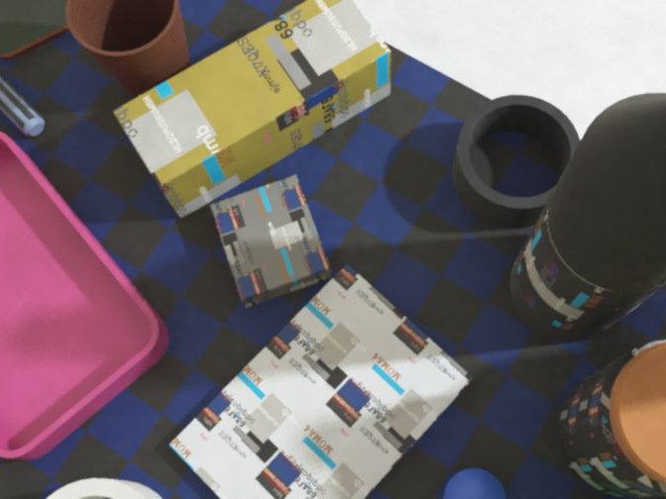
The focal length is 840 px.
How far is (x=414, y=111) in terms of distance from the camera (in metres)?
0.690

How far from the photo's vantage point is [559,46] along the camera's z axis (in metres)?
1.432

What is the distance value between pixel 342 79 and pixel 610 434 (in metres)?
0.315

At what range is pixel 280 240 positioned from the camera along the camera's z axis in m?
0.636

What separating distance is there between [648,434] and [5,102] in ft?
1.797

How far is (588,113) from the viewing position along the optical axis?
1393 mm

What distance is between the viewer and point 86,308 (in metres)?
0.653

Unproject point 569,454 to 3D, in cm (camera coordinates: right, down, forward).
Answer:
(16.4, 14.3, 57.7)

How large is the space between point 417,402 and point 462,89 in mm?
263

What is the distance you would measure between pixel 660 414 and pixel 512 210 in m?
0.202

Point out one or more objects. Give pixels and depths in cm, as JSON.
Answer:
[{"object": "screwdriver", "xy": [2, 94], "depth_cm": 69.3}, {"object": "bottle", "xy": [637, 204], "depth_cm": 39.2}, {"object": "box", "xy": [271, 241], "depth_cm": 63.6}]

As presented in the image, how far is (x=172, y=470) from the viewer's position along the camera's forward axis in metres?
0.616

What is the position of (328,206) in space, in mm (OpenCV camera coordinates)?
(-3, -35, 669)

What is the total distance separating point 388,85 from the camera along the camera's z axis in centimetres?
67.8

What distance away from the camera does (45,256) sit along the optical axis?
667 millimetres
